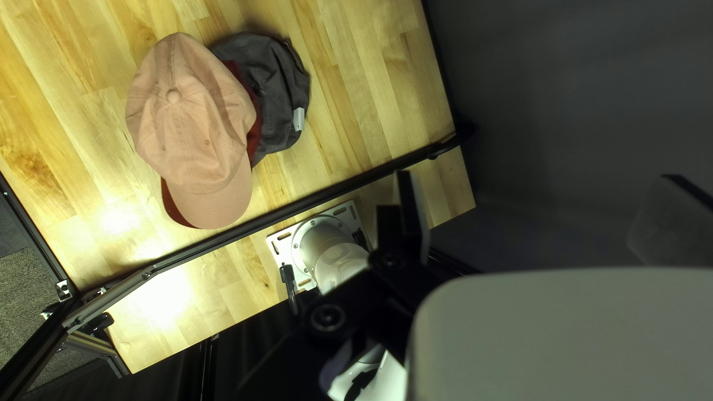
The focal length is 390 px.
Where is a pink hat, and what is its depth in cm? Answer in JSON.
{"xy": [189, 105], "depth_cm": 52.0}
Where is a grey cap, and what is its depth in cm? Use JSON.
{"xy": [263, 55], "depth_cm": 61.4}
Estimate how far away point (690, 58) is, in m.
0.398
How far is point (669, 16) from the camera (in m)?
0.400
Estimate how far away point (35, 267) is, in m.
1.256
